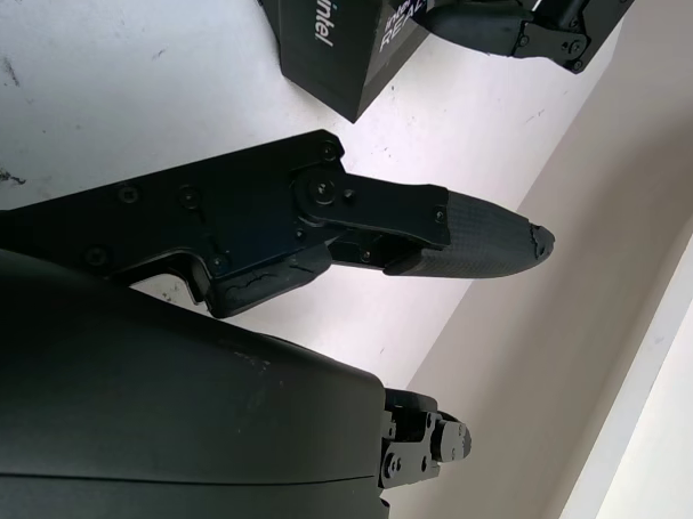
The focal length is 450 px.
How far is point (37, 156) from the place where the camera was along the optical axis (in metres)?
0.12

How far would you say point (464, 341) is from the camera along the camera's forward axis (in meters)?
0.58

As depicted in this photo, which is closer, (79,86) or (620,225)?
(79,86)

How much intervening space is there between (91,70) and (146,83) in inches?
0.60

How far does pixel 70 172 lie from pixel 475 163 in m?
0.32

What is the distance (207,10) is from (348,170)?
0.345 ft

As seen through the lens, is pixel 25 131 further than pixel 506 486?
No

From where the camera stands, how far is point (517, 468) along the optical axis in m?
0.49

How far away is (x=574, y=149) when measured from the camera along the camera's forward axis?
0.67m

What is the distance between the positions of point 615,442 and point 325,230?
457mm

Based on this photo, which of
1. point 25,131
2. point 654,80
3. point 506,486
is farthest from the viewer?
point 654,80

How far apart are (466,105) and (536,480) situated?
1.329 ft

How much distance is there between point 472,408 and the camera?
1.759ft

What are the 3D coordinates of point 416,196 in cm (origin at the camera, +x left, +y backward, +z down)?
(-1.5, -9.4, -1.3)

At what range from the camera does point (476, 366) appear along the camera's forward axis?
56.0cm

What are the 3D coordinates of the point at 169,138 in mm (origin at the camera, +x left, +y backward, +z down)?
(56, -142, -38)

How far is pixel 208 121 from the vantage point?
0.493 ft

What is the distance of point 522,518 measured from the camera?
46.5 cm

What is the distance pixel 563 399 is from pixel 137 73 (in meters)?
0.55

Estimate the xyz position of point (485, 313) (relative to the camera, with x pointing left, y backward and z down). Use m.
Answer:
(-0.185, -0.591, 0.071)

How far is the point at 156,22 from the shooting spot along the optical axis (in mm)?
124

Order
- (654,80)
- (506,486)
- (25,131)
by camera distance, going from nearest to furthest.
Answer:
(25,131) → (506,486) → (654,80)
